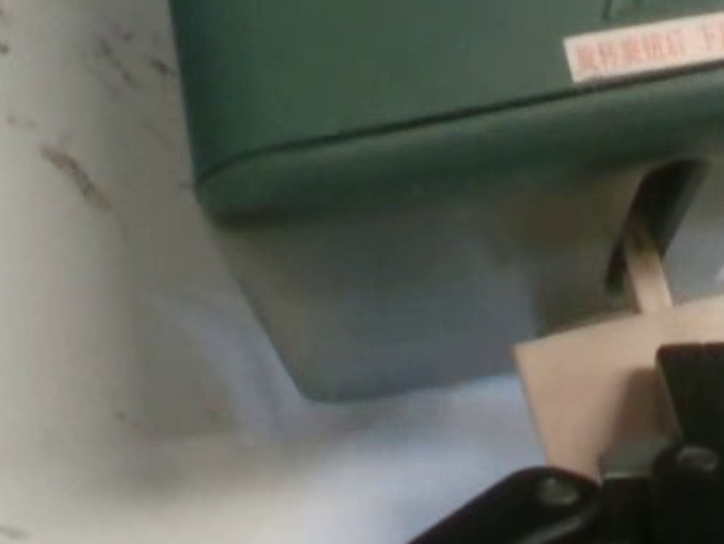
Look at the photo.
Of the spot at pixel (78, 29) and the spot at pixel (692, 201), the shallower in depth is the spot at pixel (692, 201).
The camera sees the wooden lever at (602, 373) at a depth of 19.4 centimeters.
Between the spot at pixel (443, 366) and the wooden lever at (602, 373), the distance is 9.1 centimeters.
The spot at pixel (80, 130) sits 33.3 centimeters from the camera.
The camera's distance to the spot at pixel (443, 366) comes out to 28.4 centimeters.
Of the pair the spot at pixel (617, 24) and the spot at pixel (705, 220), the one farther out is the spot at pixel (705, 220).
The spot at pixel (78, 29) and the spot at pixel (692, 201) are 20.0 centimeters apart.
